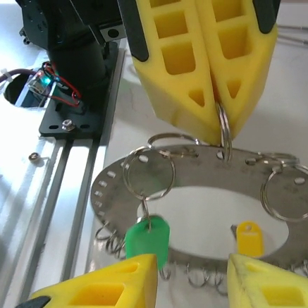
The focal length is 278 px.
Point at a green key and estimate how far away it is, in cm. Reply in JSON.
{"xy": [146, 240], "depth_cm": 13.1}
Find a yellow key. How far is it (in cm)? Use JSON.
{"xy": [248, 239], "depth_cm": 22.9}
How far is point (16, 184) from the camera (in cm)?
27.4
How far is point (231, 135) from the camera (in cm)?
9.6
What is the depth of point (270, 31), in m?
0.09
